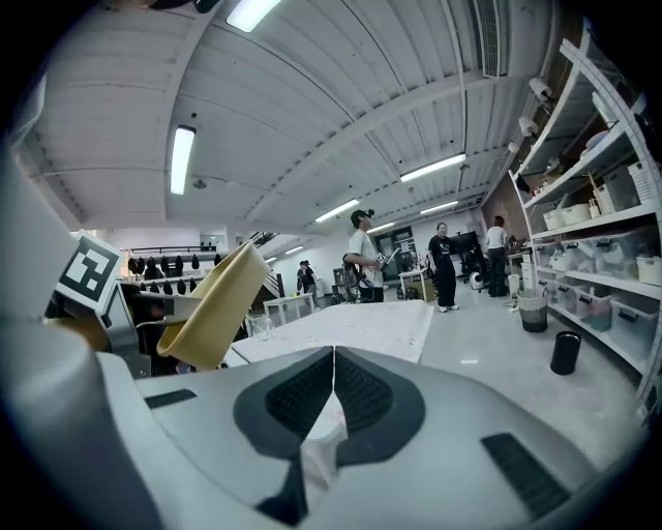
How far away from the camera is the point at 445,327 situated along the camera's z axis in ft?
6.571

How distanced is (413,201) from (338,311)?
5.146 m

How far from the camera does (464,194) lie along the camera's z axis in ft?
12.999

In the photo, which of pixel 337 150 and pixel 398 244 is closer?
pixel 337 150

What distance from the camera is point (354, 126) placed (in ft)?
5.600

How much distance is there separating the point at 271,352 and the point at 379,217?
5671mm

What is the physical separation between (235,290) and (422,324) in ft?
2.021

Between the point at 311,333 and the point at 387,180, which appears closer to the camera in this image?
the point at 311,333

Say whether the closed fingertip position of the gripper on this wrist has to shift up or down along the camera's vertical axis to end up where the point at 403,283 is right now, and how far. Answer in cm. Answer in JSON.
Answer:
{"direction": "down", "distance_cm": 38.9}

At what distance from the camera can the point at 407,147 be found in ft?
7.533

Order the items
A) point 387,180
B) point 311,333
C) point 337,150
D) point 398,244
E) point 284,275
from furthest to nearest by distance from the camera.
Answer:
point 284,275 > point 398,244 > point 387,180 > point 337,150 > point 311,333

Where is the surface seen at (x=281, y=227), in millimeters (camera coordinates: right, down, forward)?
(-1648, -1259, 4852)

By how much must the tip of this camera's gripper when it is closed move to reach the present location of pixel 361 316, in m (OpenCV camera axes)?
(0.158, 0.210, 0.686)

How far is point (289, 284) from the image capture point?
6.839 m

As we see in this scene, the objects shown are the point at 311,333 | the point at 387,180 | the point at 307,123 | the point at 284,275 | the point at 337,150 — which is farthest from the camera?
the point at 284,275

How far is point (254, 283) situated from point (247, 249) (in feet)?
0.138

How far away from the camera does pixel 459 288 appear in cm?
393.2

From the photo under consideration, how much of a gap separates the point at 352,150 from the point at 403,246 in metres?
3.906

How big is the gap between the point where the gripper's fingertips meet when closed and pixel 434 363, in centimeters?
191.3

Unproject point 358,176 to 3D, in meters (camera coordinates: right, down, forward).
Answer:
(0.560, -1.961, 3.128)

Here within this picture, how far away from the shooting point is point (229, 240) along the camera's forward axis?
138.15 inches

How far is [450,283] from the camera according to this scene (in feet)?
8.282

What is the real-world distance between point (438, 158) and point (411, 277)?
9.724ft

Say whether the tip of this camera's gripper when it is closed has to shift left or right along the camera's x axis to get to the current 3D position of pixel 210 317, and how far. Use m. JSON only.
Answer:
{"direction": "left", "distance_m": 0.106}

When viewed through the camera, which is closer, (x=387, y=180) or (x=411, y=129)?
(x=411, y=129)

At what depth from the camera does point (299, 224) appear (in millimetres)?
5268

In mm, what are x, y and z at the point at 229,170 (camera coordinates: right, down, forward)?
(-1732, -1603, 2095)
